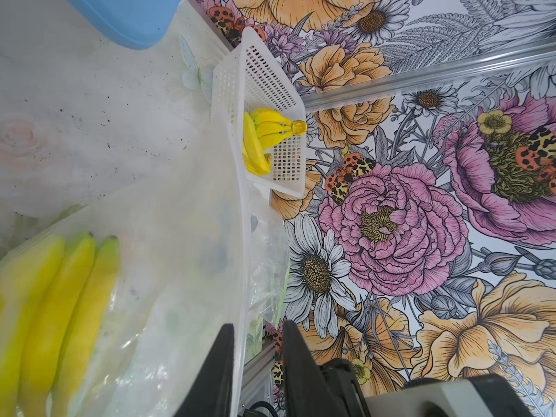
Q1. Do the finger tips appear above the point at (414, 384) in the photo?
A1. yes

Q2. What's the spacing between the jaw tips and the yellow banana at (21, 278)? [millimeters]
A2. 237

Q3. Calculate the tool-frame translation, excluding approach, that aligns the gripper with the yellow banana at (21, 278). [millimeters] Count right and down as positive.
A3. [-209, 59]

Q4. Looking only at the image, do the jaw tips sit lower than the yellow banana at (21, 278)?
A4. yes

